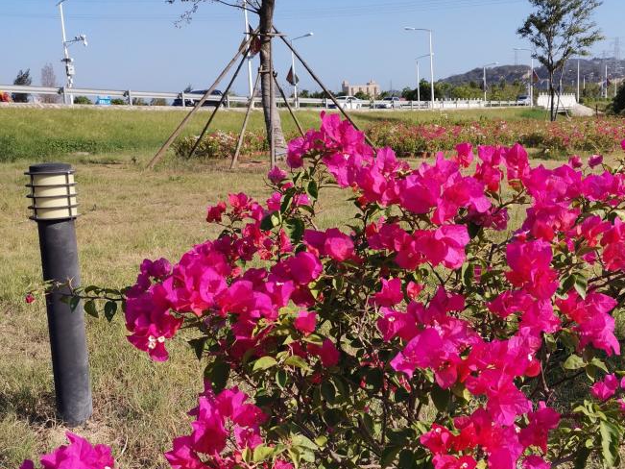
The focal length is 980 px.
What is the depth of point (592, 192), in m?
1.927
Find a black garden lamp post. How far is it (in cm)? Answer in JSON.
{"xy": [62, 281], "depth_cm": 260.6}
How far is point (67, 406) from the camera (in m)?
2.682
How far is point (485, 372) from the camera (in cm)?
177.7
